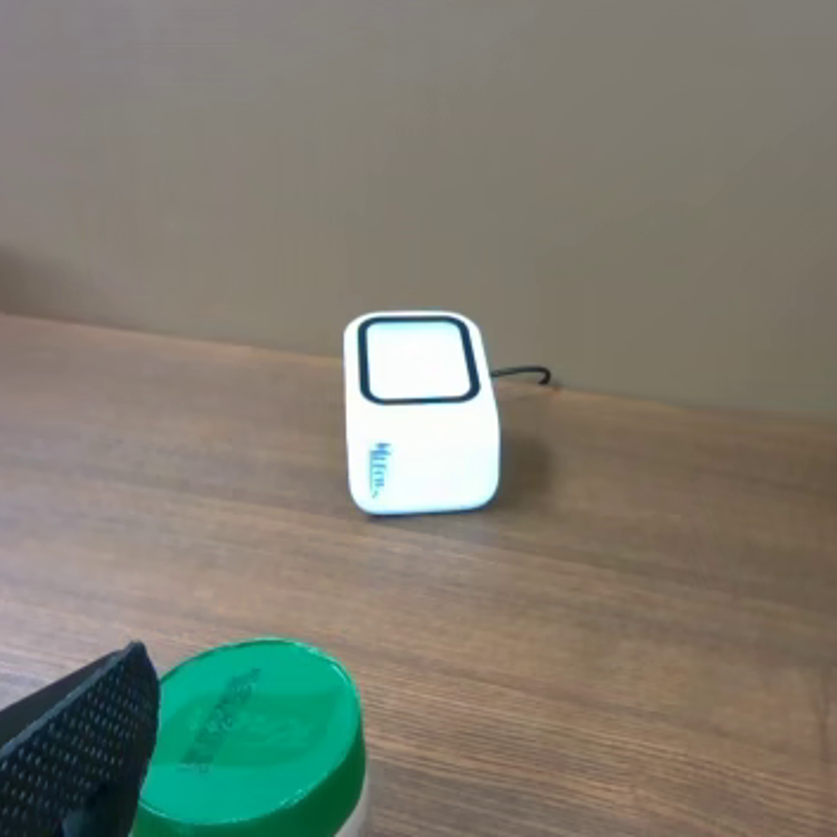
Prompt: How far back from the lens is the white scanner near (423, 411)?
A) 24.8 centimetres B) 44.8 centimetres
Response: B

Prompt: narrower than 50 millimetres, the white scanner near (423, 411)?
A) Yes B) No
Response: B

